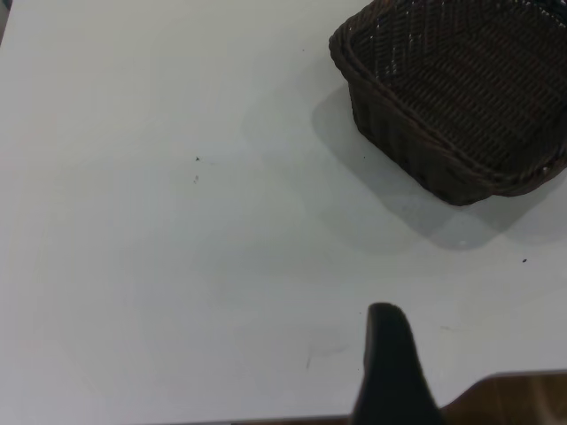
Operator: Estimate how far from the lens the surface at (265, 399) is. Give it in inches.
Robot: 15.9 in.
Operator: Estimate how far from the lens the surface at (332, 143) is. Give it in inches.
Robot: 19.9 in.
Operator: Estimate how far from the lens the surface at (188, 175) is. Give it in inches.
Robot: 19.4 in.
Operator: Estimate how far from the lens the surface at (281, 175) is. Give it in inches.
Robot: 19.3 in.
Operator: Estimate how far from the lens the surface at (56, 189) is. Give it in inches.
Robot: 19.3 in.
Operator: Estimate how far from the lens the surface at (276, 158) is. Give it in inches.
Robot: 19.7 in.
